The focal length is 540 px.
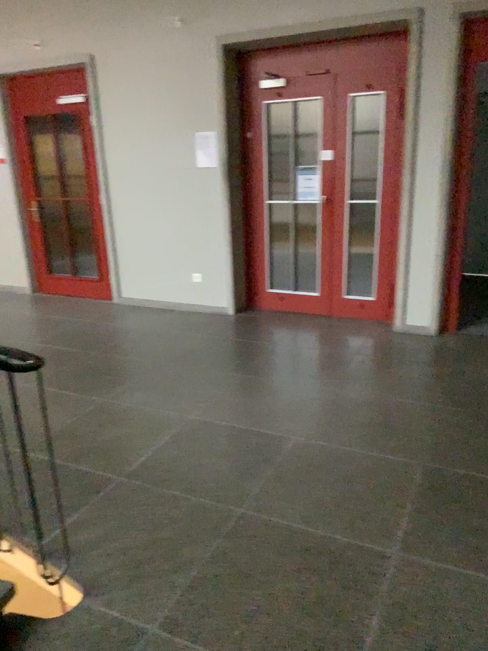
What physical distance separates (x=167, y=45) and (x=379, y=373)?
3.39 m

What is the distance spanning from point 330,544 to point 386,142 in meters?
3.39

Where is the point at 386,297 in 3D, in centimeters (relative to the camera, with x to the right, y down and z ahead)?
(129, -19, 482)

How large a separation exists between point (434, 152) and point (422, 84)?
514 mm

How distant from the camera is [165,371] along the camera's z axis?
3959 mm

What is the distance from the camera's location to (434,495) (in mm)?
2428

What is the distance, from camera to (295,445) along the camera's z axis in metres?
2.92

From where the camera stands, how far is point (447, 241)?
4.34 meters

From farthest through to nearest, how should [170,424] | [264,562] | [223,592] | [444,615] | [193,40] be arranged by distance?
[193,40]
[170,424]
[264,562]
[223,592]
[444,615]

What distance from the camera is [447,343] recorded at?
14.1ft

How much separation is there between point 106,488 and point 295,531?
0.94 m

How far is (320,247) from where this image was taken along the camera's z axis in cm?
497

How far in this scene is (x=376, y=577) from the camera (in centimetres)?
199

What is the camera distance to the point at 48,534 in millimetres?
2311

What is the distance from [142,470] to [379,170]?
3210 millimetres

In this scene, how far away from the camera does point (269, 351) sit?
4.30 m

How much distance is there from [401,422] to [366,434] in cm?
26

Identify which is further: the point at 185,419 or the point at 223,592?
the point at 185,419

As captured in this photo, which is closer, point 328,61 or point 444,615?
point 444,615

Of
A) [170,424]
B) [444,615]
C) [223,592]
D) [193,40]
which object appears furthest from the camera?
[193,40]

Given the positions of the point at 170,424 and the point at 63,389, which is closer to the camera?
the point at 170,424

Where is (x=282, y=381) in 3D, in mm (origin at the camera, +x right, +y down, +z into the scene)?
(272, 438, 3729)

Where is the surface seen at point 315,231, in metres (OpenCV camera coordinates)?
(0.67, -0.81, 4.99)
